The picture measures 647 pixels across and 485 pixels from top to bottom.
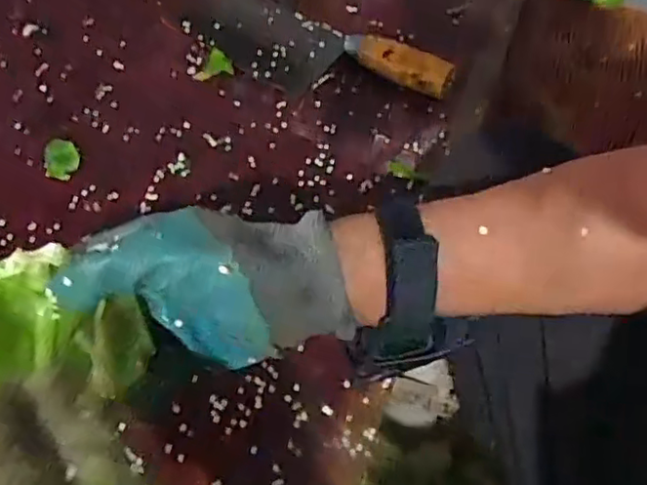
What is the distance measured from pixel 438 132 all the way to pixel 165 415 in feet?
0.990

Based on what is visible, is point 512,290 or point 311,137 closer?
point 512,290

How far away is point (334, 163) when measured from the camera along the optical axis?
51.5cm

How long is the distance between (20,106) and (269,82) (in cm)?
20.4

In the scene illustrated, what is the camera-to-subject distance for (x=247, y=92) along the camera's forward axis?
54.3 centimetres

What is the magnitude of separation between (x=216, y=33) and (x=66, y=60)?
129 millimetres

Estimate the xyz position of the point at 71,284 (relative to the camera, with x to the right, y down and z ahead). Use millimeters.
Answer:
(-114, 19, 296)

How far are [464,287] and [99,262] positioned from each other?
0.170 meters

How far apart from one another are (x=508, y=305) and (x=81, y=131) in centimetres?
37.1

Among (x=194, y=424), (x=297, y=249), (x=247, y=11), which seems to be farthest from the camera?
(x=247, y=11)

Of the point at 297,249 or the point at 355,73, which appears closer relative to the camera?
the point at 297,249

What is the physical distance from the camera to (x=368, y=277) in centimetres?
29.5

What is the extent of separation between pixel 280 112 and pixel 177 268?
283 millimetres

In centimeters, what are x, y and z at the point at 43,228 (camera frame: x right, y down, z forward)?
(-20.6, -1.0, 48.3)

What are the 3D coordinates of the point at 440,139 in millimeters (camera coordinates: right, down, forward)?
(97, -86, 526)

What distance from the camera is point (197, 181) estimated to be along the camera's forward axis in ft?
1.646

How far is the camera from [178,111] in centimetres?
53.3

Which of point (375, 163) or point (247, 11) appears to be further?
point (247, 11)

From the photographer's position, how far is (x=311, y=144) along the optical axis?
1.714 feet

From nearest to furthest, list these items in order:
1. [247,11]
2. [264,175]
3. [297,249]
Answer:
[297,249], [264,175], [247,11]

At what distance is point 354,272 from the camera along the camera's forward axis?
291 mm

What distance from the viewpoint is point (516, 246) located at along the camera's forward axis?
0.301 metres

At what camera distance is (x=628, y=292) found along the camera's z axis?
0.312 meters
